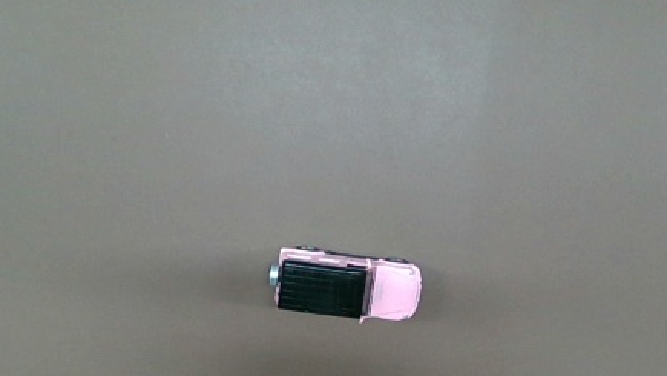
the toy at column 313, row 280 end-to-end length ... 12.8 centimeters
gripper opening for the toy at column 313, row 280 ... 4.9 centimeters
